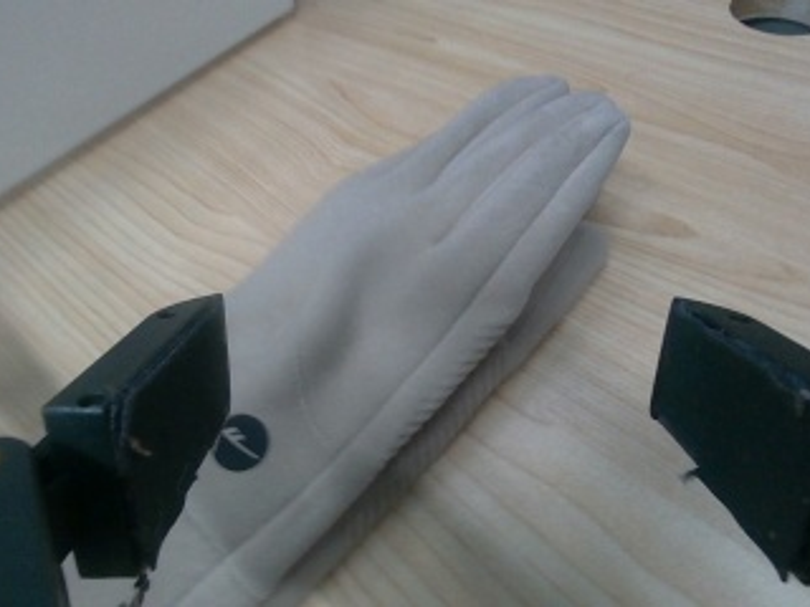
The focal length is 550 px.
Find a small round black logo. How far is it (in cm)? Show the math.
Location: (244, 436)
Edge pixels: (241, 416), (241, 469)
Apparent size = 469 - 416 = 53 px
Real size: about 1.4 cm
Depth = focal length * real size / apparent size = 550 * 1.4 / 53 = 14.5 cm
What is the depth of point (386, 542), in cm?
15.2
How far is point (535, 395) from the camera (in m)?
0.17
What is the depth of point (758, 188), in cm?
20.8
